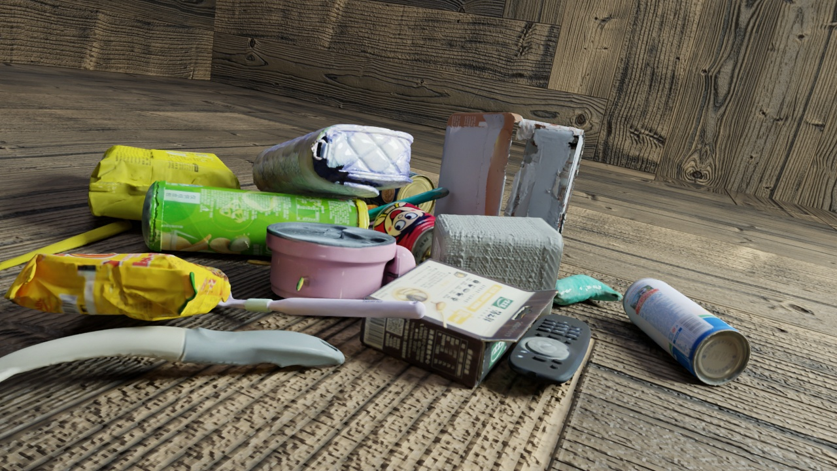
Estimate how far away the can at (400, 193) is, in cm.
91.2
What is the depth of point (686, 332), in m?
0.544
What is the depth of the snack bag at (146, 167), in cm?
73.0
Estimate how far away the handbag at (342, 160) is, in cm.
70.3
